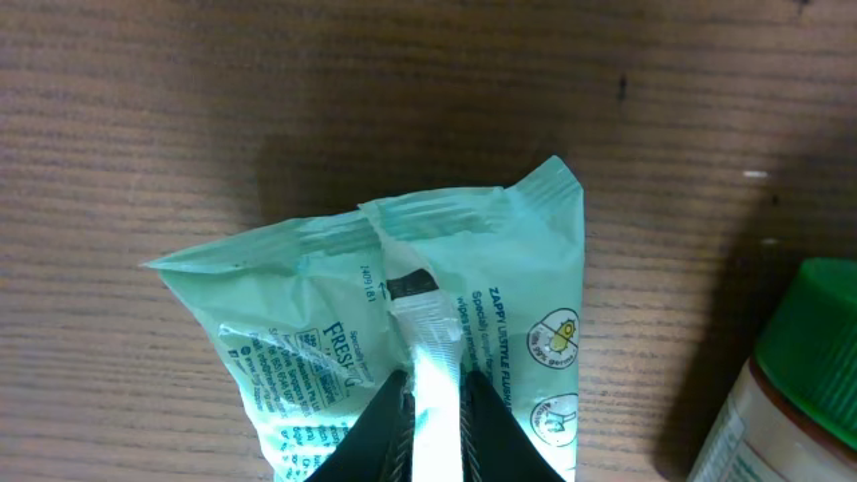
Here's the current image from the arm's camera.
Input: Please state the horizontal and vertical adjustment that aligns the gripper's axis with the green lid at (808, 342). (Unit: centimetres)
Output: Slide 7.1 centimeters right and 2.0 centimeters up.
